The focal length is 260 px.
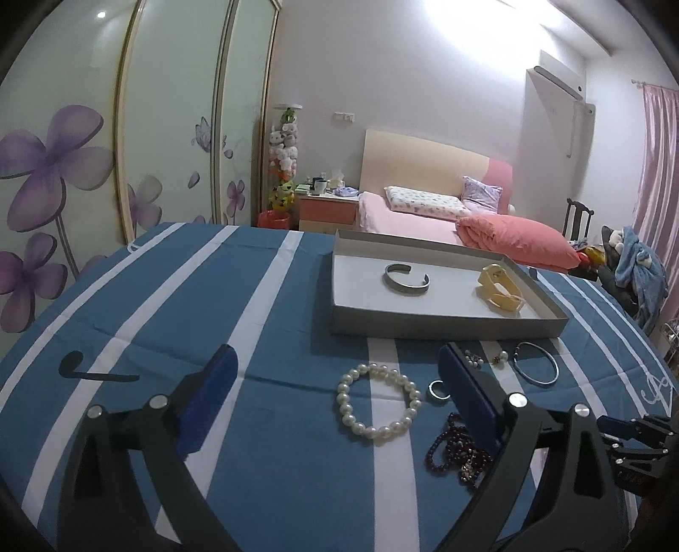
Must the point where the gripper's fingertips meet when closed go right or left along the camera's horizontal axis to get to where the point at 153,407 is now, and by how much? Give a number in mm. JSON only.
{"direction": "left", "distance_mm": 57}

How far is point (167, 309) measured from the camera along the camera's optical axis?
0.808ft

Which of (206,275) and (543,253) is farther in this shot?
(543,253)

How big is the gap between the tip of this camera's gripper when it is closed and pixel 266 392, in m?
0.094

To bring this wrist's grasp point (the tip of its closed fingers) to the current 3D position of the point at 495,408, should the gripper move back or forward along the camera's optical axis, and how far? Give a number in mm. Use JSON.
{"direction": "back", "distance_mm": 67}

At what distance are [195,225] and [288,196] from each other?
5.520 ft

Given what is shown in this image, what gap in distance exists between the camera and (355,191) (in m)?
2.039

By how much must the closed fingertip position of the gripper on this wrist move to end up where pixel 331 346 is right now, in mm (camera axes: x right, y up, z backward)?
(-7, -29, -107)

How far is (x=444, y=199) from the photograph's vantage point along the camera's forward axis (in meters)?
1.937

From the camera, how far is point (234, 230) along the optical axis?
18.18 inches

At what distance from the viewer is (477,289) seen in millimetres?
359

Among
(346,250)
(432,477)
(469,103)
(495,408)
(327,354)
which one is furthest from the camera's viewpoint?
(469,103)

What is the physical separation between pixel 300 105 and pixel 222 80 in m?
0.945

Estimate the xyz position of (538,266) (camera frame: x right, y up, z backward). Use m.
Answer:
(1.080, 0.060, -1.108)

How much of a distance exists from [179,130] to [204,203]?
0.478 meters

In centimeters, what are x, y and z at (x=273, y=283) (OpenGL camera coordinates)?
(-8.1, -0.8, -32.0)

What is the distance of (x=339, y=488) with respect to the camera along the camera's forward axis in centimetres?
12.3

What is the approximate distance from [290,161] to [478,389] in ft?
6.980

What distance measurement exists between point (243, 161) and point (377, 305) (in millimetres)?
1804

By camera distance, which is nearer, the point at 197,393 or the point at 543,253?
the point at 197,393

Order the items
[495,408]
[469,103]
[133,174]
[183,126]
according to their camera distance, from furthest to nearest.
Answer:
[469,103] > [183,126] > [133,174] > [495,408]

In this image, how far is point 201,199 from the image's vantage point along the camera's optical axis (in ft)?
4.123

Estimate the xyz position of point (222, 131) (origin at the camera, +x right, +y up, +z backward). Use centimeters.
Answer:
(-67.6, 84.3, -123.5)

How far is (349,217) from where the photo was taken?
198.3 centimetres

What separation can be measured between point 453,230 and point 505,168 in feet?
3.797

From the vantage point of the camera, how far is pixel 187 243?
0.394 metres
